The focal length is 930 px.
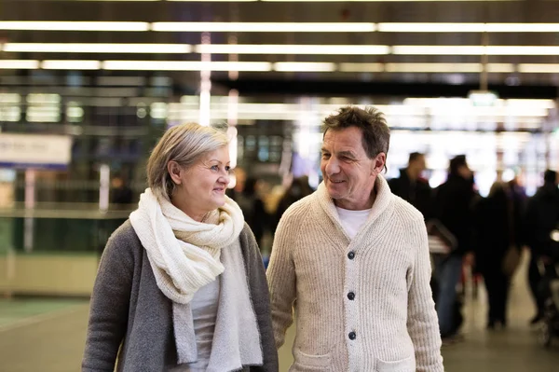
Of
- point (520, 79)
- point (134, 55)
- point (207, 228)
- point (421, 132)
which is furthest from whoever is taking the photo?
point (421, 132)

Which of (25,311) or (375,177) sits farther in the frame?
(25,311)

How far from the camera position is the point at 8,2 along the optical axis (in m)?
9.80

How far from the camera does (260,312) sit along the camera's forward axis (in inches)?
112

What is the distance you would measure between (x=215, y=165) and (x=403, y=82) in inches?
528

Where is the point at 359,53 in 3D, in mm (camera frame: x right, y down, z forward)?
(1109, -1843, 12914)

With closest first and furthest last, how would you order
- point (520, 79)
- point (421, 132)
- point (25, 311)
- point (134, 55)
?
point (25, 311), point (134, 55), point (520, 79), point (421, 132)

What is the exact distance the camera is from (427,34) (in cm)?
1116

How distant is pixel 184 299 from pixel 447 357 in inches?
224

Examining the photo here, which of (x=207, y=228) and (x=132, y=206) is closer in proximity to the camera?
(x=207, y=228)

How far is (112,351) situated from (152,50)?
34.7 feet

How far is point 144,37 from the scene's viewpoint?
1184cm

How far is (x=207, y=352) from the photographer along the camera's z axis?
2650 millimetres

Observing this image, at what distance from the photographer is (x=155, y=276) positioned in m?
2.60

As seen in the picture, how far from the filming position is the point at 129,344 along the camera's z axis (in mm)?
2605

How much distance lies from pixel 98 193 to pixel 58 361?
671 centimetres

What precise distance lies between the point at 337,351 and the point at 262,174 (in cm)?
2748

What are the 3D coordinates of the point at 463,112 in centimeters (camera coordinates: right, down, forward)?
(433, -173, 2181)

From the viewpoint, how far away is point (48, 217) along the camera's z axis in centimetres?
1223

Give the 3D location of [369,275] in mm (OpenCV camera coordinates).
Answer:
(280, 278, 2885)

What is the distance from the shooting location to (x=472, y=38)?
1138cm

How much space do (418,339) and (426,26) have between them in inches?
314
